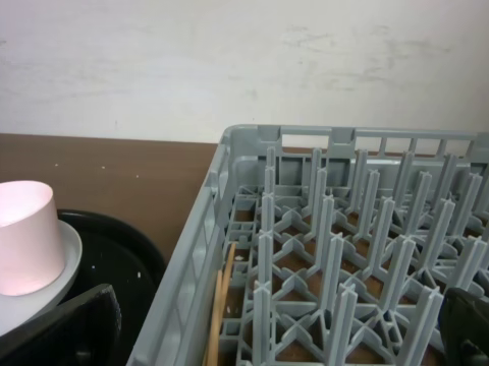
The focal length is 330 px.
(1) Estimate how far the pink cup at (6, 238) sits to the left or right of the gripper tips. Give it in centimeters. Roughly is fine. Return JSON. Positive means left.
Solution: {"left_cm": 21}
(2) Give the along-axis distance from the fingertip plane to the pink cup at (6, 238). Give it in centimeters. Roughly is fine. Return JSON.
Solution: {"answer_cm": 14}
